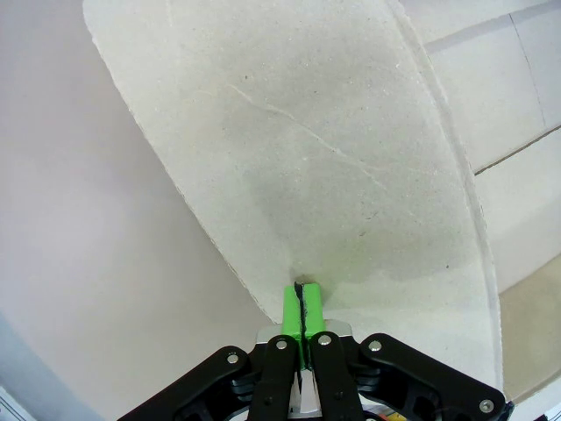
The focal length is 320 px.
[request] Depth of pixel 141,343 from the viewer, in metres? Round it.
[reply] 0.27 metres
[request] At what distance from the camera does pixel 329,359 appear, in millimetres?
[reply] 88 millimetres
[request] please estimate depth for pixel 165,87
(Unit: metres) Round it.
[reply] 0.11 metres
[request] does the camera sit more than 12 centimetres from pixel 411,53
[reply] No
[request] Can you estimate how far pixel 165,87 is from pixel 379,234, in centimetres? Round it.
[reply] 10 centimetres
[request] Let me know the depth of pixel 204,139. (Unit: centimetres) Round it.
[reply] 12 centimetres
